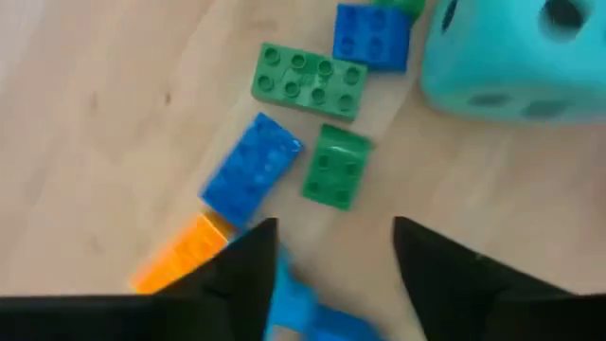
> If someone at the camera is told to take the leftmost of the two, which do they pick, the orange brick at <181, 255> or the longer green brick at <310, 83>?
the orange brick
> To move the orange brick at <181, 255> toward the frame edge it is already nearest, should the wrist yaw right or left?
right
